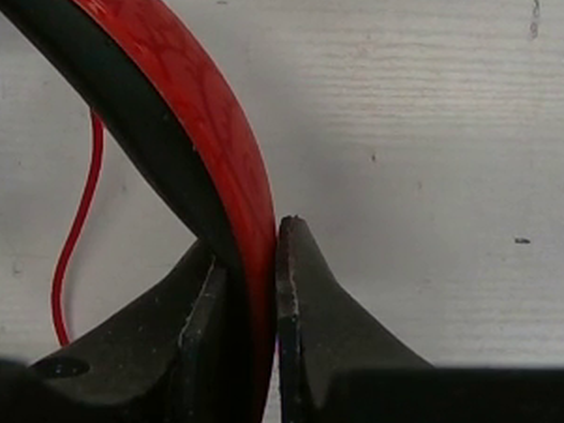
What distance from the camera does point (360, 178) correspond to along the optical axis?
0.228m

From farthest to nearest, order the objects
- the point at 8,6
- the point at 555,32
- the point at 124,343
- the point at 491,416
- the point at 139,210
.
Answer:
the point at 139,210, the point at 555,32, the point at 8,6, the point at 124,343, the point at 491,416

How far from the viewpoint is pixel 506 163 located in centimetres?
22.0

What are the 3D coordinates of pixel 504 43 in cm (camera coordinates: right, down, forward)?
(6.7, -5.1, 21.7)

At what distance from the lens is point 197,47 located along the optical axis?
12.1cm

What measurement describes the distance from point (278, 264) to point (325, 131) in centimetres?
10.6

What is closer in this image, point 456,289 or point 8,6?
point 8,6

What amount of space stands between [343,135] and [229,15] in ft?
0.174

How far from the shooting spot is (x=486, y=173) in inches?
8.73

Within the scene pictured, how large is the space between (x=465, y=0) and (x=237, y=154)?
129mm

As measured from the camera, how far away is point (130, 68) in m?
0.109

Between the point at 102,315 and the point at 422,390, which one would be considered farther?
the point at 102,315

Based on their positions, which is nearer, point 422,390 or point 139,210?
point 422,390

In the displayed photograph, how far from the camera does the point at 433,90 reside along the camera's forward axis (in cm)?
22.2

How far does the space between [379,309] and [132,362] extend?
0.155m

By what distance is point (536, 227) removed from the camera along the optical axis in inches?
8.69

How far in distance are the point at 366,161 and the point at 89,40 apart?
13.2 centimetres

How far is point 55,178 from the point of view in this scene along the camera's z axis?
24.6 centimetres

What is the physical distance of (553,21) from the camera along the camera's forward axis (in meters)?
0.214

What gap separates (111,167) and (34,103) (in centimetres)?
3.5

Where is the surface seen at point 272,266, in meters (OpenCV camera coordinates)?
(-0.002, 0.009, 0.127)

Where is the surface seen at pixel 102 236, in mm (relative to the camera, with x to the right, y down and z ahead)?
(-59, 8, 245)

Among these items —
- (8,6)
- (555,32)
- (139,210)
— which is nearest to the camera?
(8,6)
